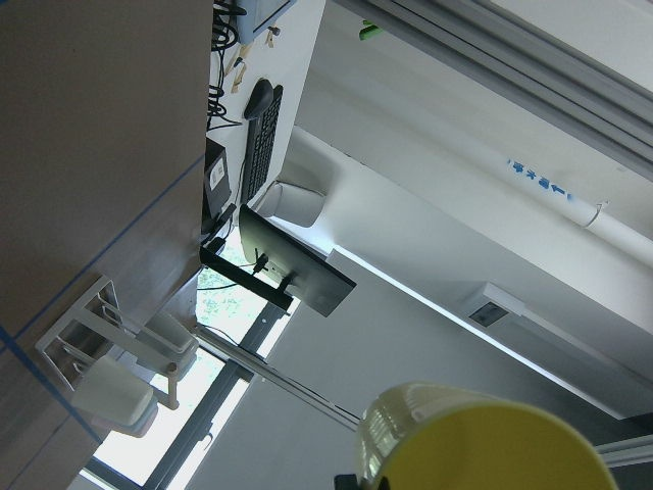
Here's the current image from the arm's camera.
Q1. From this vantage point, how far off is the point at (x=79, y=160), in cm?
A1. 50 cm

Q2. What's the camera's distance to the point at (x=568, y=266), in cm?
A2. 239 cm

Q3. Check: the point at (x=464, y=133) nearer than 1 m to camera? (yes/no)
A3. no

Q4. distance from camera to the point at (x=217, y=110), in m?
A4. 0.82 m

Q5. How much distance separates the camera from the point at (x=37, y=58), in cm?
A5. 38 cm

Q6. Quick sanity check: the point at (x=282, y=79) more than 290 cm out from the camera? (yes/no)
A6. no

